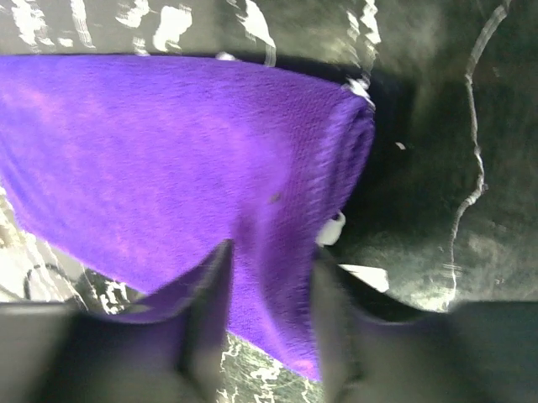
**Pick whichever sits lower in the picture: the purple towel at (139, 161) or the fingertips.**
The fingertips

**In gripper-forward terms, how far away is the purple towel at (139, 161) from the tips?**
About 0.039 m

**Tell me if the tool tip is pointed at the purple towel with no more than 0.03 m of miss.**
No

